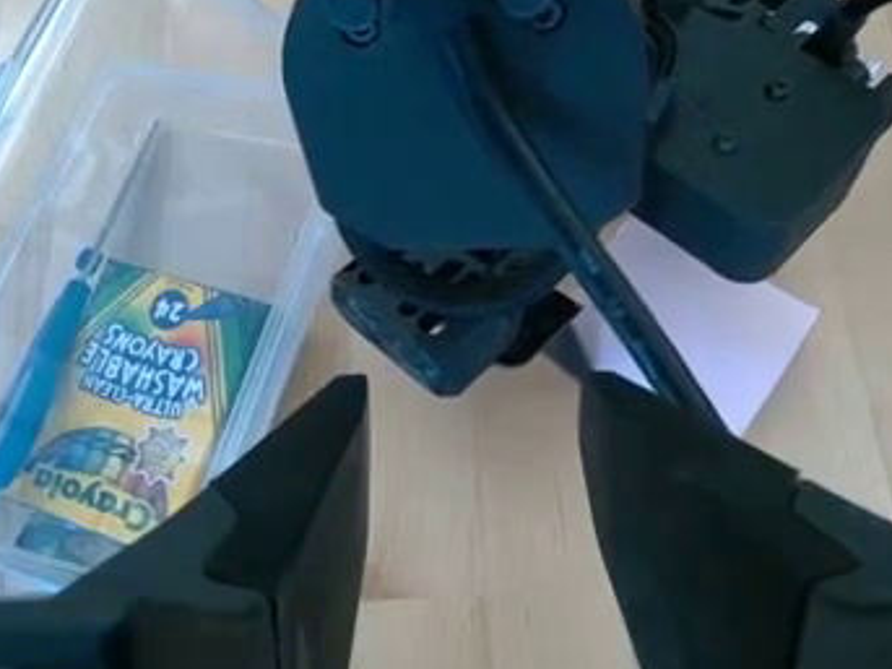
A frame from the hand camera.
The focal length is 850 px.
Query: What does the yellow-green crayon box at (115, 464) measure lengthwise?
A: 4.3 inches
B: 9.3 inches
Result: A
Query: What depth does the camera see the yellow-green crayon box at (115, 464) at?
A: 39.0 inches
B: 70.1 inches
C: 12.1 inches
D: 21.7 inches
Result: C
